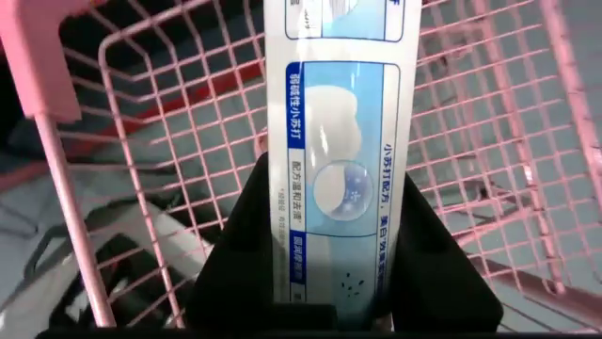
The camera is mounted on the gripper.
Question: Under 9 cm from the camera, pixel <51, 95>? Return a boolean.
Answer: false

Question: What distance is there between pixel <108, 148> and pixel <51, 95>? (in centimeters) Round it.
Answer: About 86 cm, straight-line.

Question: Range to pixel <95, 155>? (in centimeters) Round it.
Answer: 96 cm or so.

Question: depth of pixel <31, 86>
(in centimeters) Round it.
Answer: It's about 19 cm away.

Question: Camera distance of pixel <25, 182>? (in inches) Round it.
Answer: Estimated at 39 in.

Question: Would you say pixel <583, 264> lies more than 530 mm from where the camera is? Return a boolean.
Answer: true

